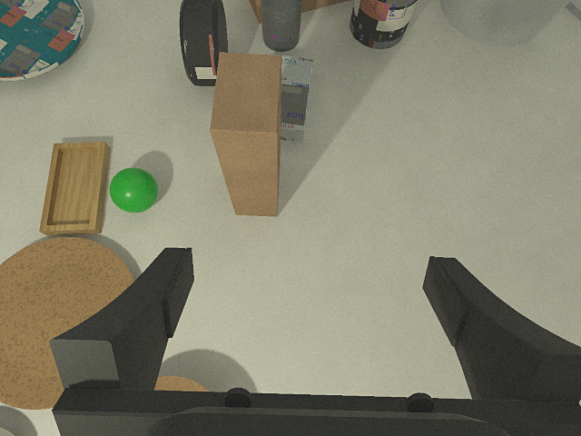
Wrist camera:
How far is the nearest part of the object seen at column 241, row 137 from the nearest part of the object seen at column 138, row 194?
0.07 m.
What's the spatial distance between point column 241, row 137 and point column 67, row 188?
0.23 m.
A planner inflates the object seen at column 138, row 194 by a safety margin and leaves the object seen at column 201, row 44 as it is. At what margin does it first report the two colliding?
0.10 m.
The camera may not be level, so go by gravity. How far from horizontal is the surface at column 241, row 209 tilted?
90°.
